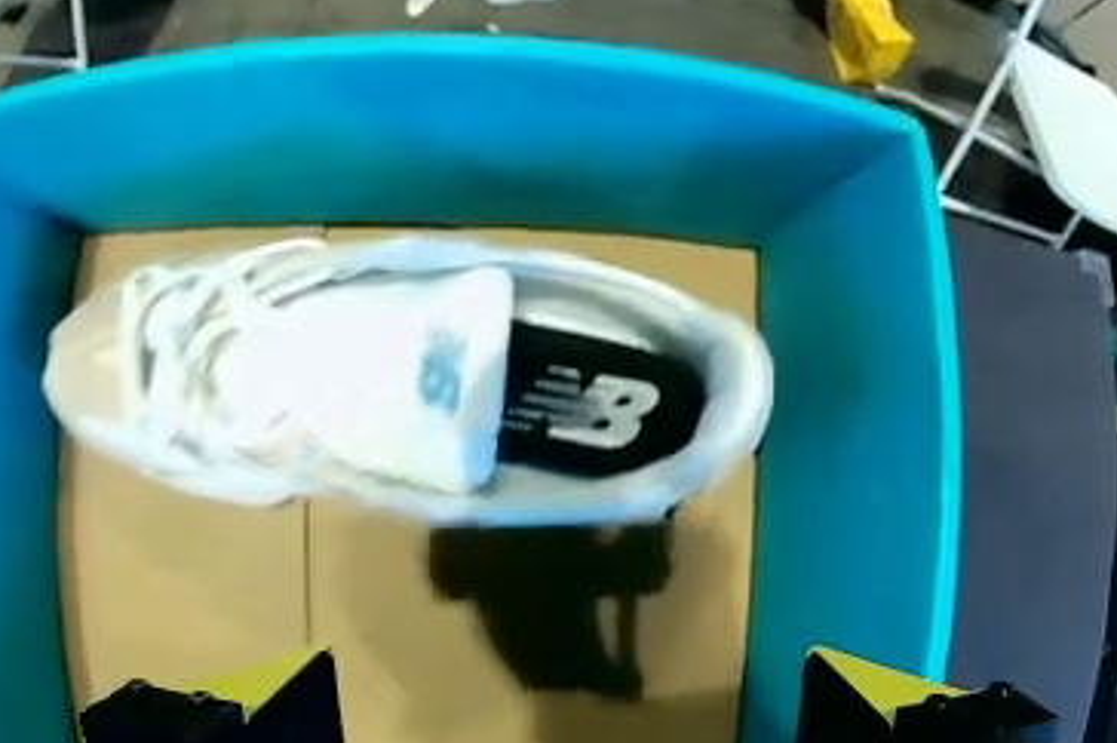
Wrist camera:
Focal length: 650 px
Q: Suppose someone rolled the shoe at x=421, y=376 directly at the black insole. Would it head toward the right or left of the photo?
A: Right.
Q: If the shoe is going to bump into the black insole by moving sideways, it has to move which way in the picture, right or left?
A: Right.
